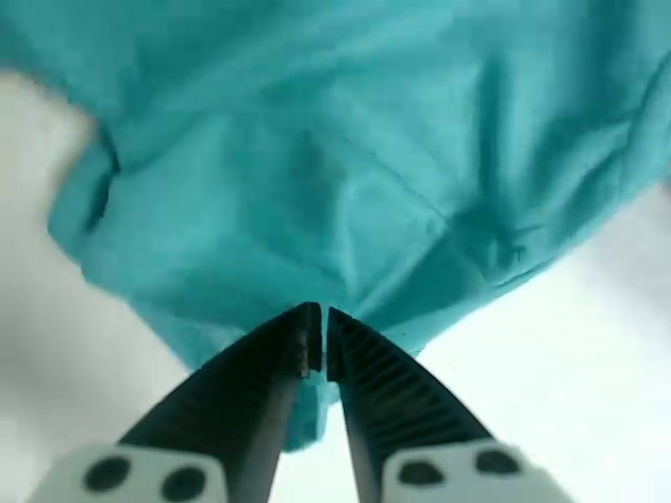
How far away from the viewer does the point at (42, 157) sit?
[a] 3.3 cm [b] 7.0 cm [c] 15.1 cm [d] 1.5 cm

c

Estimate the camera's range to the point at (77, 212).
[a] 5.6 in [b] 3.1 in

a

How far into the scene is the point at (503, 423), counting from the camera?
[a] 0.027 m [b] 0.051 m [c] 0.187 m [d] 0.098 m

c

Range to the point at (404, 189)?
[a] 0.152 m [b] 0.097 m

a

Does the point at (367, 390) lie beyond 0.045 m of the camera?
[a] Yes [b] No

a

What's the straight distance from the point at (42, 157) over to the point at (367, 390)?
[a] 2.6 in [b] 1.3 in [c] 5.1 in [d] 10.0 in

c

